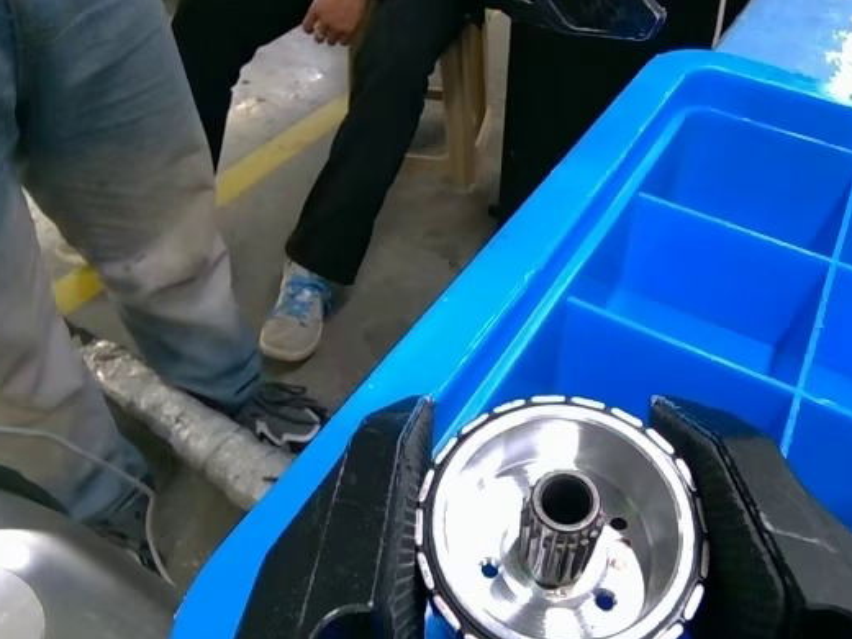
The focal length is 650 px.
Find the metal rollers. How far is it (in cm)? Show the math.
Pixel: (561, 559)
Edges: (439, 615), (687, 468)
Apparent span = sqrt((687 - 439)^2 + (615 - 468)^2) = 288 px
True span: about 3.5 cm
Depth = focal length * true span / apparent span = 650 * 3.5 / 288 = 7.9 cm
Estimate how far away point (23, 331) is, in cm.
58.6
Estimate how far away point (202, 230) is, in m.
0.765
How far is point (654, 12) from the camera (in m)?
0.130
